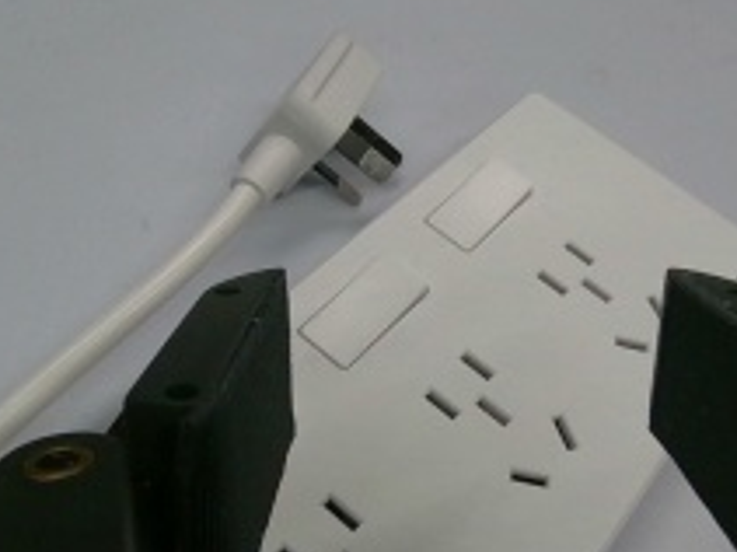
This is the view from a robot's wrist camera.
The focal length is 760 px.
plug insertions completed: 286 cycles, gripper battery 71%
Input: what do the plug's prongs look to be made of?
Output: metal, partly black plastic
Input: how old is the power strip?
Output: Can't tell its age from a photo.
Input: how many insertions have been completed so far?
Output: 286 cycles
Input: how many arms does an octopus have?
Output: eight
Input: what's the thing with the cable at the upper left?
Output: It's a white mains plug on a white cord.
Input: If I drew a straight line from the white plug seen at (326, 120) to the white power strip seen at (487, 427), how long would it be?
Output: 85 mm.
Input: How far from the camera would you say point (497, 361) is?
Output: 164 mm.
